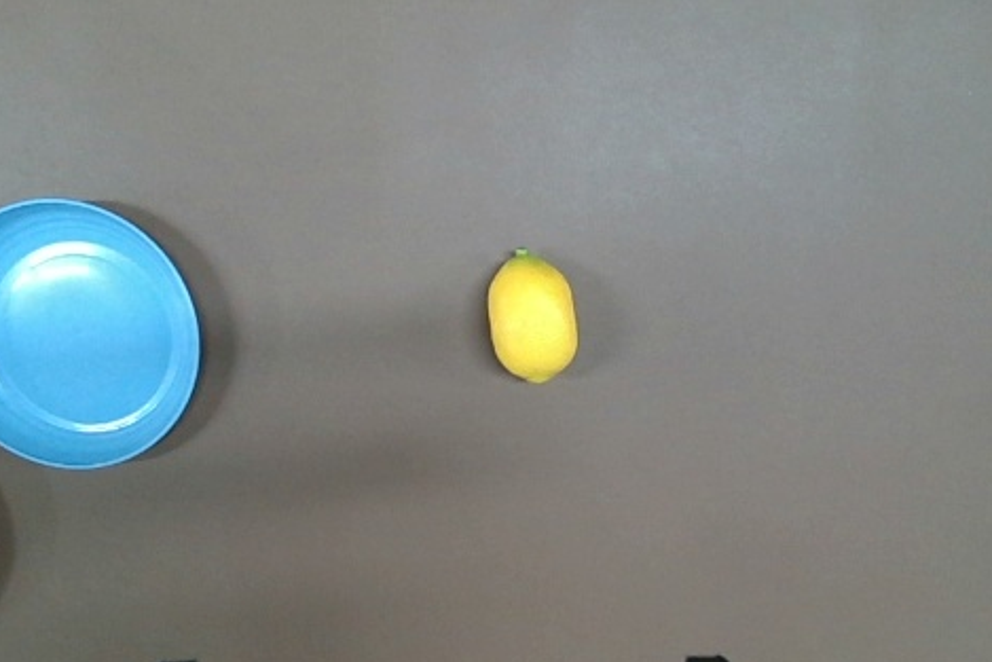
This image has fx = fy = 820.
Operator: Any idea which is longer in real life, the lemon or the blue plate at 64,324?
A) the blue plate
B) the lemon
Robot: A
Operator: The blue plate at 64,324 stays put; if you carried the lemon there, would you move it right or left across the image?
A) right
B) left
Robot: B
